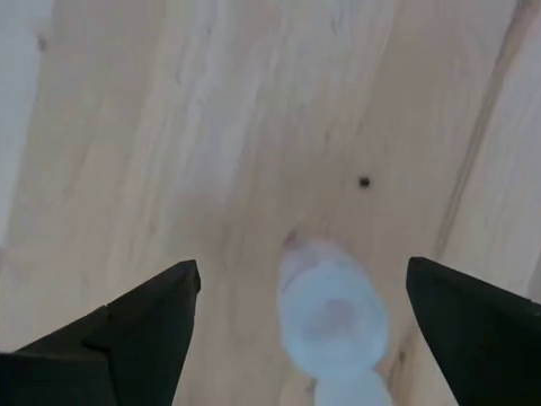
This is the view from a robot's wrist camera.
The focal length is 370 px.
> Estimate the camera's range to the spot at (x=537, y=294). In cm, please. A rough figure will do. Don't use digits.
Seventeen centimetres.
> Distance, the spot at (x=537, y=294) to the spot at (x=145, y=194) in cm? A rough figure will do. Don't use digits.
Nineteen centimetres.
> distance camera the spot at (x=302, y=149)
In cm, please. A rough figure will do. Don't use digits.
Sixteen centimetres.
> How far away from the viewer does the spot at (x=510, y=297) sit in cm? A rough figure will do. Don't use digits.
Eight centimetres.
